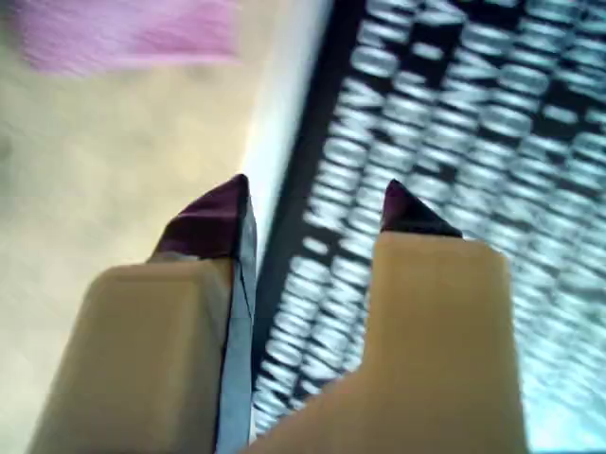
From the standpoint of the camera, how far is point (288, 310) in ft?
1.721

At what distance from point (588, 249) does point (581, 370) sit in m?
0.126

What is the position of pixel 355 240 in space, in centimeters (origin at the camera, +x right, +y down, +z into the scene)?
(4.3, -0.5, 48.6)

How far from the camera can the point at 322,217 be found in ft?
1.594

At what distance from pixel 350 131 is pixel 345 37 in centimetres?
8.3

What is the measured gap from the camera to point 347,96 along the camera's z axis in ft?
1.466

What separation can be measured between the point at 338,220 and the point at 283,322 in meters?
0.130

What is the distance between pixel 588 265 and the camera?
1.458 feet

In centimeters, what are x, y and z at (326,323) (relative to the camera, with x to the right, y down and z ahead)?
(1.5, 8.1, 52.0)

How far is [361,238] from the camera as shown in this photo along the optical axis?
0.485 metres

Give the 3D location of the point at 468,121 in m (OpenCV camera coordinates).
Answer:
(0.138, -0.110, 0.431)

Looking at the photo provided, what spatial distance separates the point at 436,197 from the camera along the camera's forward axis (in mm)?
457

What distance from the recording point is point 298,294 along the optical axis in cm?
51.7

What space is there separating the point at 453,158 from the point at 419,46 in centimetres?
10.2

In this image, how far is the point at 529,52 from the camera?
404mm

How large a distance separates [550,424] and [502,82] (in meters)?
0.346

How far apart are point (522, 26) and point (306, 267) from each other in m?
0.292

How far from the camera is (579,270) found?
1.470 ft
